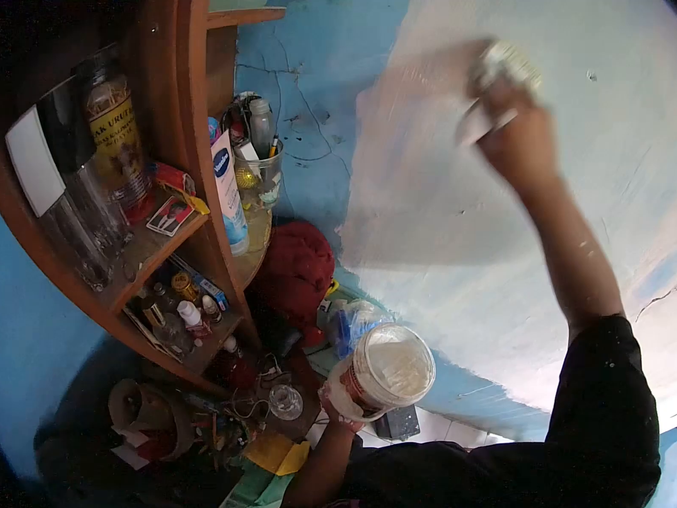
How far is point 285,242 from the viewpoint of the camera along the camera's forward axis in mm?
555

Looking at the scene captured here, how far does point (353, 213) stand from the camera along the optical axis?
512mm

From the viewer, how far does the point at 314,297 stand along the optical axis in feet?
1.900

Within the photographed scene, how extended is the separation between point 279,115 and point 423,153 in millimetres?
264

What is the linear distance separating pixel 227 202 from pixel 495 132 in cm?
29.0

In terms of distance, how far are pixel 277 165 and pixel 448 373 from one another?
81.4 cm

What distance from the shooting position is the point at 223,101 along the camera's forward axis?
36.4 cm

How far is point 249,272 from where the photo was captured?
0.359 meters

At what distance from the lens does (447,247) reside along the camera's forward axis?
0.450 metres

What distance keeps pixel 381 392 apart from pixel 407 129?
384 millimetres

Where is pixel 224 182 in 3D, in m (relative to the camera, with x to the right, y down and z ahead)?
(-0.134, -0.083, 0.278)

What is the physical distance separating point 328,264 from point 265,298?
15.9cm

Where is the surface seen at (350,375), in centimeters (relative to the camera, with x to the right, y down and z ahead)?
(1.7, 19.7, 39.5)

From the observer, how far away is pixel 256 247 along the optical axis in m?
0.390

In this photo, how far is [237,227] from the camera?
1.091 ft

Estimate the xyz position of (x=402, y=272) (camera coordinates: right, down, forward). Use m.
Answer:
(0.139, 0.041, 0.559)

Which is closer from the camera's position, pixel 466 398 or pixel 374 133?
pixel 374 133

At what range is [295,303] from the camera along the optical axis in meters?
0.565

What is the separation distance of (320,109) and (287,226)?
267mm
